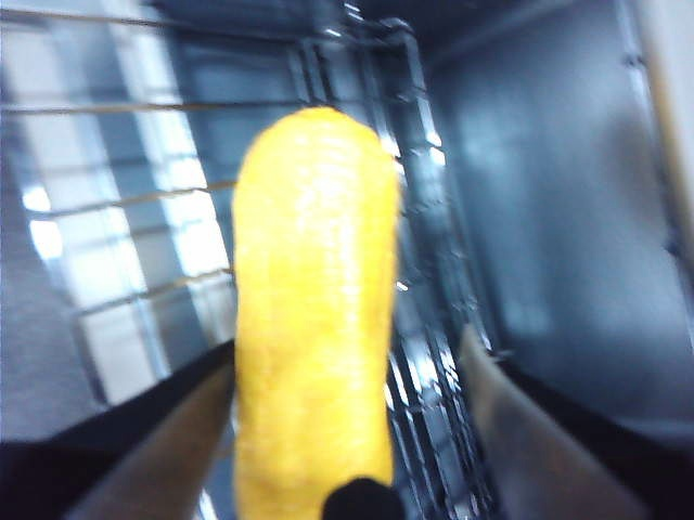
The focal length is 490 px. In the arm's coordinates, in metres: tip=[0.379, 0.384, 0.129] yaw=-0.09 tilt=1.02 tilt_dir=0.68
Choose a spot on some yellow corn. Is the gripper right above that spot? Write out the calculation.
Yellow corn: pixel (316, 304)
Spot straight below the gripper: (359, 375)
Gap right in the picture ~ -0.020 m
Gap up in the picture ~ 0.014 m
Picture right, in the arm's axes = (cos(yaw), sin(yaw)) = (cos(-0.09), sin(-0.09)) = (0.996, -0.090)
Picture up, in the arm's axes = (-sin(yaw), cos(yaw)) = (0.090, 0.996)
Move = gap right * picture right + gap up * picture up = -0.020 * (0.996, -0.090) + 0.014 * (0.090, 0.996) = (-0.019, 0.016) m
Target = tip + move = (0.379, 0.384) + (-0.019, 0.016) = (0.360, 0.400) m
Length of the move = sqrt((-0.019)**2 + 0.016**2) = 0.025 m
Lined up (within 0.02 m)? 0.025 >= 0.02, so no
